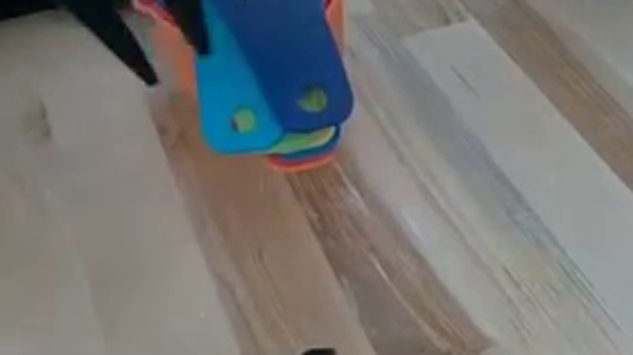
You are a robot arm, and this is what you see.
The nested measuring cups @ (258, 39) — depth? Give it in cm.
26.7 cm
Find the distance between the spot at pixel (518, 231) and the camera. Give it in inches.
11.6 in
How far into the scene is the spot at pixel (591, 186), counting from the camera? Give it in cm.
30.8 cm
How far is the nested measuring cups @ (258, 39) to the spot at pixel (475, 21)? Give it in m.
0.172 m
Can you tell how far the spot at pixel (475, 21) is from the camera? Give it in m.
0.398 m
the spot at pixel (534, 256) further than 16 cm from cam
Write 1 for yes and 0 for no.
1
